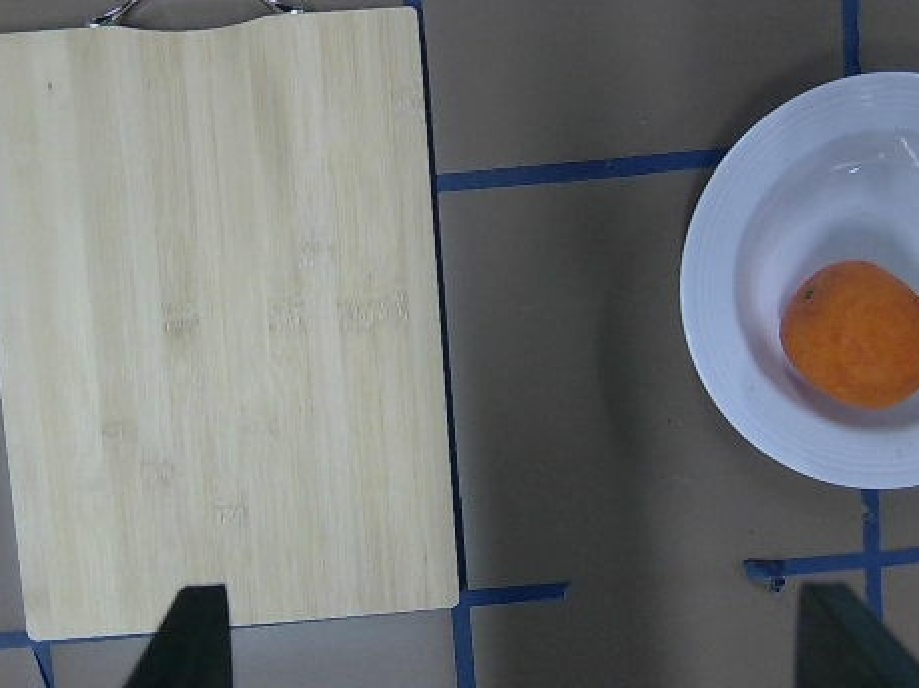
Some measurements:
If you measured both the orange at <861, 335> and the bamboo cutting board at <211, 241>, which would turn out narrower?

the orange

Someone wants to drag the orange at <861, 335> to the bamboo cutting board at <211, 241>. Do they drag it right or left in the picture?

left

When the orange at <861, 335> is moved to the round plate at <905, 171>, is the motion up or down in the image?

up

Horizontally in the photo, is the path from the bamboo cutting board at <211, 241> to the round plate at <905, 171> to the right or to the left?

right

